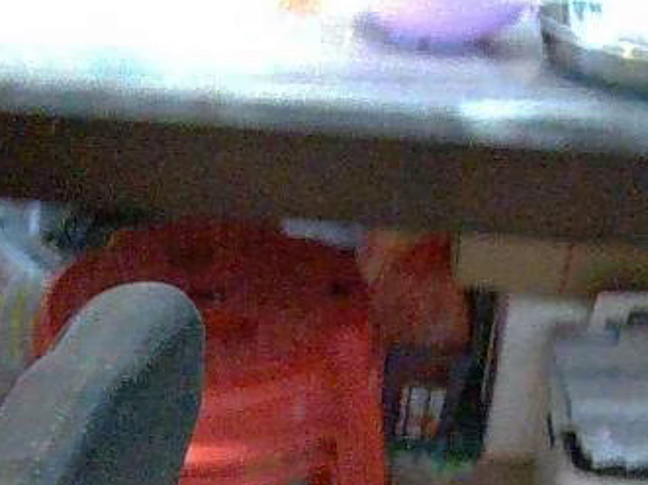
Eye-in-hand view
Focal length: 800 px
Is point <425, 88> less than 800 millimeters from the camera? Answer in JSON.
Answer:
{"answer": true}
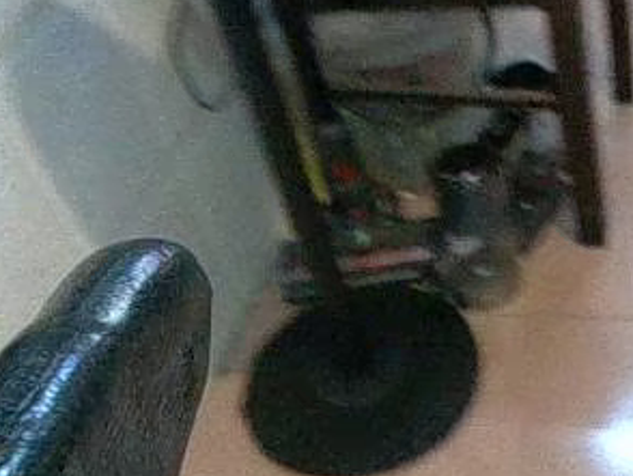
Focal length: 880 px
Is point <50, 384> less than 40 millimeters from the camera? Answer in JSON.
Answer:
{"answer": false}
